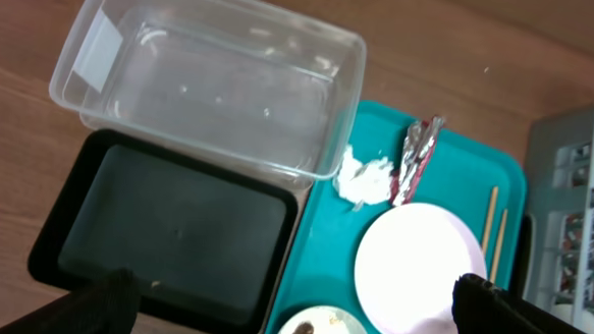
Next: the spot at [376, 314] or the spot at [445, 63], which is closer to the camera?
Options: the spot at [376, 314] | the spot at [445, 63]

the spot at [376, 314]

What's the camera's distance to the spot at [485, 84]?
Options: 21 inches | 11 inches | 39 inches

21 inches

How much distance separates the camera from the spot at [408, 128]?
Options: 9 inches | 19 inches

19 inches

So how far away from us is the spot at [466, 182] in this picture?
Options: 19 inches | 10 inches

19 inches

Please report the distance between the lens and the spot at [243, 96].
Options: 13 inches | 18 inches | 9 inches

18 inches

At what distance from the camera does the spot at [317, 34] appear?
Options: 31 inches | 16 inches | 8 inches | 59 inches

16 inches

